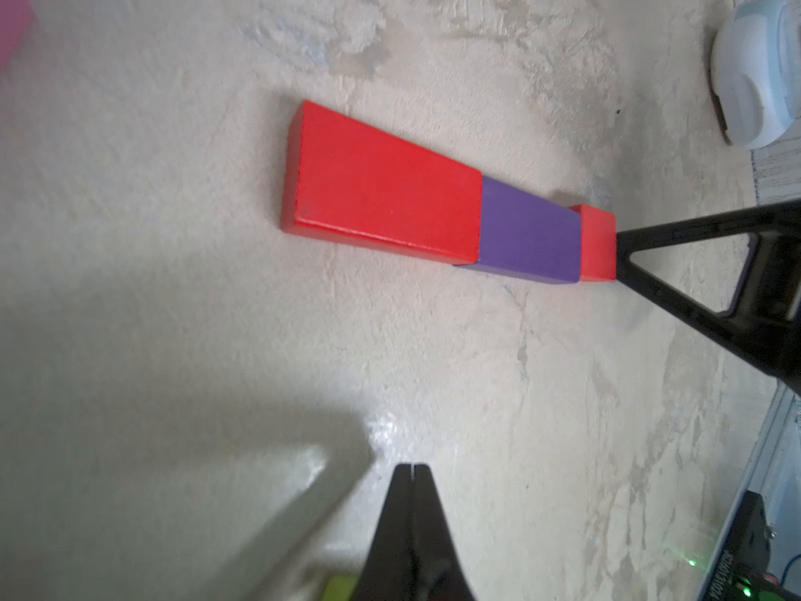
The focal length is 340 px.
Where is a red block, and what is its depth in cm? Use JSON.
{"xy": [373, 193], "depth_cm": 9.2}
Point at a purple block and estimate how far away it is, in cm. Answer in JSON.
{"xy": [530, 243], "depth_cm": 12.7}
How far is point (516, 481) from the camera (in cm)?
14.1
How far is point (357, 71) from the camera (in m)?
0.10
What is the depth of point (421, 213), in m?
0.10
